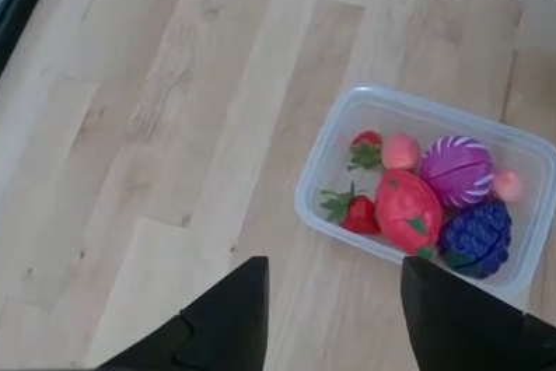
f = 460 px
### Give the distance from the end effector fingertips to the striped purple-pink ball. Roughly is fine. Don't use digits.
Two hundred forty-eight millimetres.

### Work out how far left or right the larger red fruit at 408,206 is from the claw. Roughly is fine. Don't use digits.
Sixty-seven millimetres right.

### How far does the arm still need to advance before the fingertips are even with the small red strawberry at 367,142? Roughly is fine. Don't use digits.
Two hundred seventy-six millimetres.

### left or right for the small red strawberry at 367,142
Right.

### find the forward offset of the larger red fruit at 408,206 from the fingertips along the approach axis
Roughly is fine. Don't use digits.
Two hundred six millimetres.

